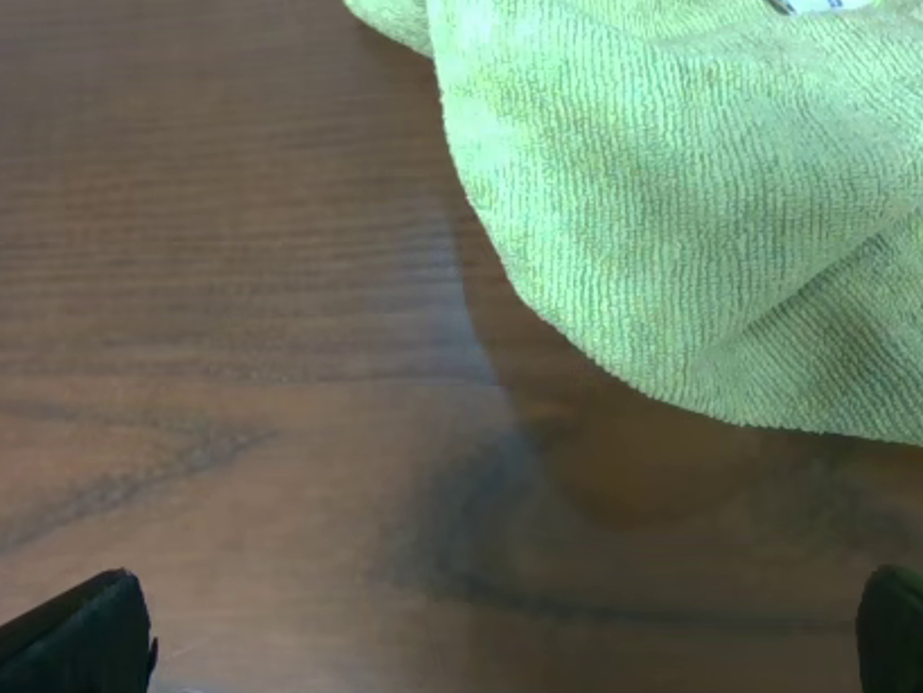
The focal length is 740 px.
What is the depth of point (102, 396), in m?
0.197
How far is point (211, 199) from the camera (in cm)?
22.0
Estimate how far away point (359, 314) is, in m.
0.202
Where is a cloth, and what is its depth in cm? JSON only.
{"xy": [806, 224], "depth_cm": 16.0}
